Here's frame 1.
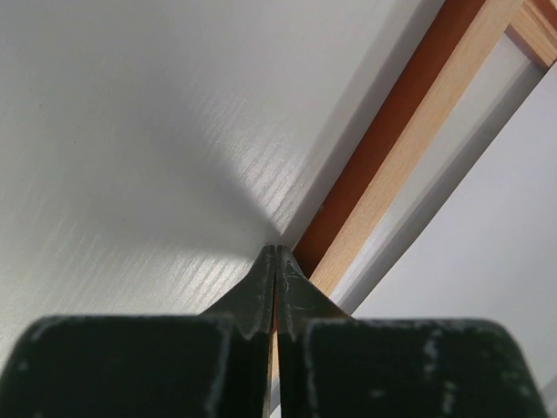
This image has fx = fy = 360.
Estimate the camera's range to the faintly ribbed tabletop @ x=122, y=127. 0.109 m
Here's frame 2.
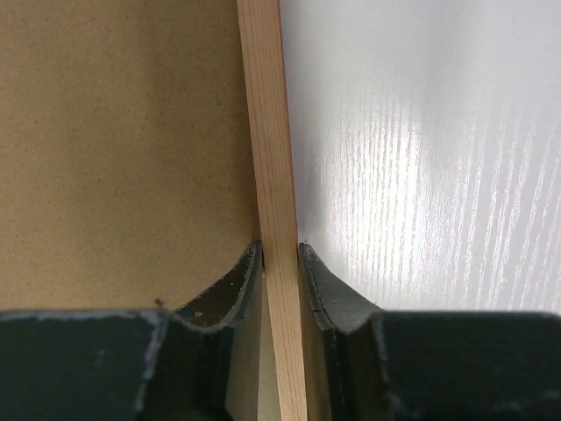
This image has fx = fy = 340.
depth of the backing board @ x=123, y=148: 0.149 m
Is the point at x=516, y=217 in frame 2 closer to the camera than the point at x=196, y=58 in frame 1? nope
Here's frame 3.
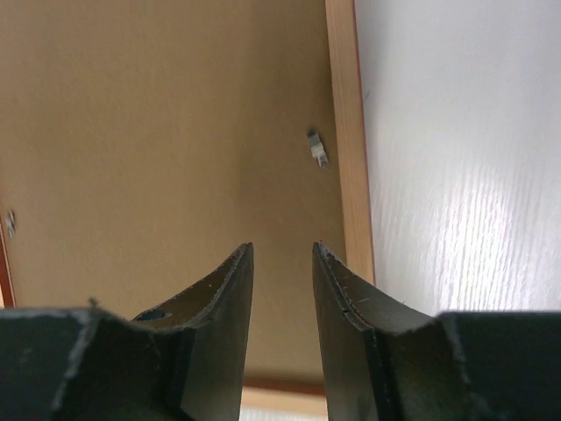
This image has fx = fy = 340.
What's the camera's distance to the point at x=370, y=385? 0.057 m
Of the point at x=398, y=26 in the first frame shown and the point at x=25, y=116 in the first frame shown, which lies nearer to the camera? the point at x=25, y=116 in the first frame shown
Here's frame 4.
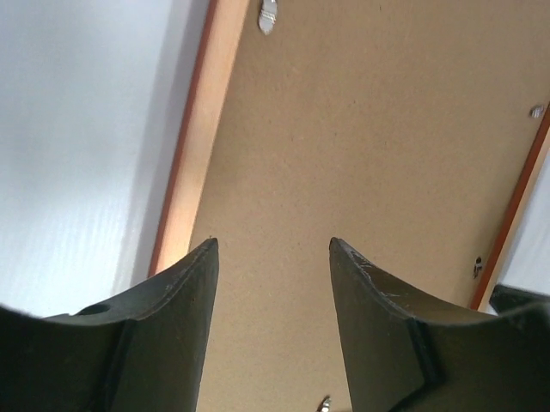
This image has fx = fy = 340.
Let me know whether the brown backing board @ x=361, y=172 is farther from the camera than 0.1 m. yep
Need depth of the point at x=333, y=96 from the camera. 0.211 m
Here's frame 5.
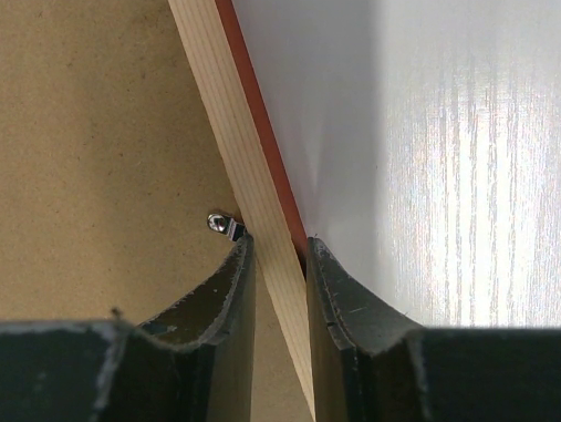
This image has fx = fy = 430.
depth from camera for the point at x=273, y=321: 0.173 m
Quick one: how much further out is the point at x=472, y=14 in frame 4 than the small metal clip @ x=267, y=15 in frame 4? 0.069 m
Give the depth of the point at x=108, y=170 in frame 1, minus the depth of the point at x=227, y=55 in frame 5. -0.021 m
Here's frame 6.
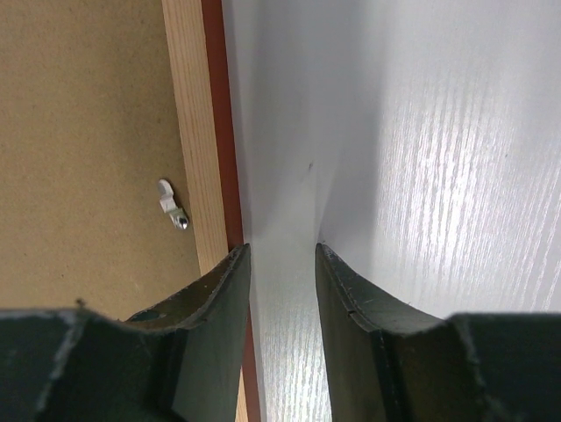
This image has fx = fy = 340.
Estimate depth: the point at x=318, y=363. 0.182 m
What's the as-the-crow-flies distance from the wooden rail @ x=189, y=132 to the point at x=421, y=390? 0.131 m
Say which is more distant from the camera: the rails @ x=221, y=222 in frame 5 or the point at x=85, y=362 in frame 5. the rails @ x=221, y=222 in frame 5
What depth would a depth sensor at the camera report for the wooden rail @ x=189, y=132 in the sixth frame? 0.144 m
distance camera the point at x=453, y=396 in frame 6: 0.033 m
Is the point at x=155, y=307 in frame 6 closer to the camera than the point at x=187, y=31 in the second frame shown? yep
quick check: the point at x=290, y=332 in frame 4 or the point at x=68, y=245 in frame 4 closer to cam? the point at x=68, y=245 in frame 4
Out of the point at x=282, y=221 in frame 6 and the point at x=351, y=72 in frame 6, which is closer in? the point at x=351, y=72 in frame 6
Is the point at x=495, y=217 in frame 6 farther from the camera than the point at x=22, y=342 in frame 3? yep
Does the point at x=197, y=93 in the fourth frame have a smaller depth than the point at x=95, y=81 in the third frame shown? yep
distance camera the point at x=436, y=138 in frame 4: 0.264 m
